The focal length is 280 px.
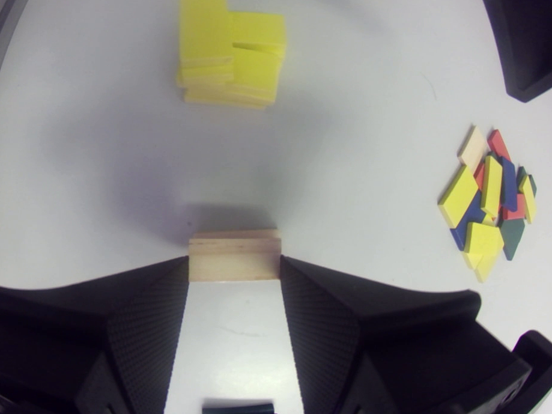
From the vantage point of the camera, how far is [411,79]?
0.525 ft

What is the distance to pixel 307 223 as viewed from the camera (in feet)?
0.46

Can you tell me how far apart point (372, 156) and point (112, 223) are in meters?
0.14

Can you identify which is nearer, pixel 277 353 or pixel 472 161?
pixel 277 353

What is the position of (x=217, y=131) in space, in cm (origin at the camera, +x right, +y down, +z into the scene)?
(-2.9, -3.8, 13.2)

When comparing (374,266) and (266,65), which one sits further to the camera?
(374,266)

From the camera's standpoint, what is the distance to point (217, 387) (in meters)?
0.13

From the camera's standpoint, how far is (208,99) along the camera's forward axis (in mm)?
127

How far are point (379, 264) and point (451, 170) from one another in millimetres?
87

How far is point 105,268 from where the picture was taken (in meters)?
0.12

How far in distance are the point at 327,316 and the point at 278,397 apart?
3.70 inches

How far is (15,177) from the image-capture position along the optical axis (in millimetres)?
106

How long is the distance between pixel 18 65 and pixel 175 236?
16.7 centimetres

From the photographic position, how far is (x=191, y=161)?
129mm

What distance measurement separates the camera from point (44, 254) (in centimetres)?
11.0

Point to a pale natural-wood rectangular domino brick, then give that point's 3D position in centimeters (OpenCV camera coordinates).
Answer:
[233, 249], at (-2.2, 2.2, 14.3)

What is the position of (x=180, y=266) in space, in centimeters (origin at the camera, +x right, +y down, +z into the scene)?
(-4.3, 2.7, 11.8)
